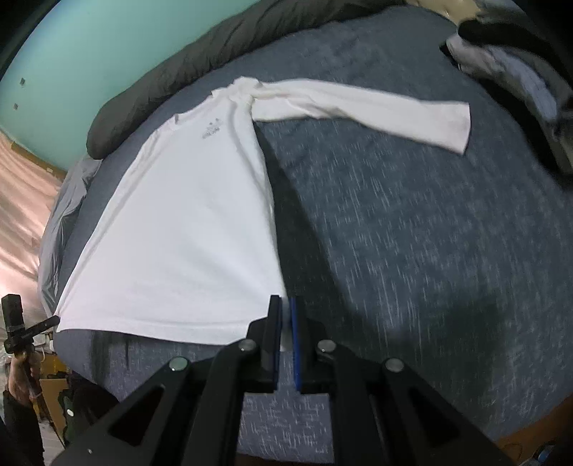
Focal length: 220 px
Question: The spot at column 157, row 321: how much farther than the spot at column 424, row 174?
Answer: Approx. 63mm.

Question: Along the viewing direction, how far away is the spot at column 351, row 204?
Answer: Approx. 221mm.

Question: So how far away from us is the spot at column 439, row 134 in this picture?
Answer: Approx. 192mm.

